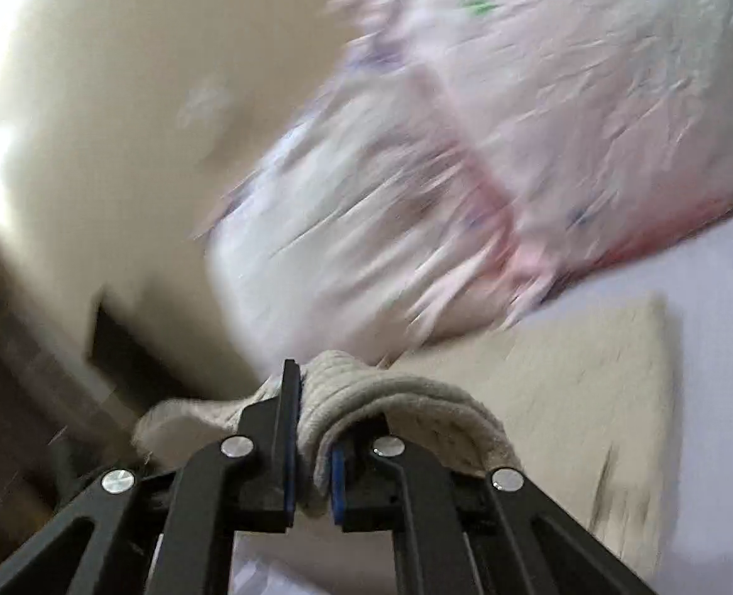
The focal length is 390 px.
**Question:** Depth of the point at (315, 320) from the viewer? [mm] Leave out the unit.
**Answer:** 509

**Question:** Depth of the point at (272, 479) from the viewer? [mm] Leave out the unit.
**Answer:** 73

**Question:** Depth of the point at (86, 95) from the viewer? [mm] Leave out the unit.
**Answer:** 658

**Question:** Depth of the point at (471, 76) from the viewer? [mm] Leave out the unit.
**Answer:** 303

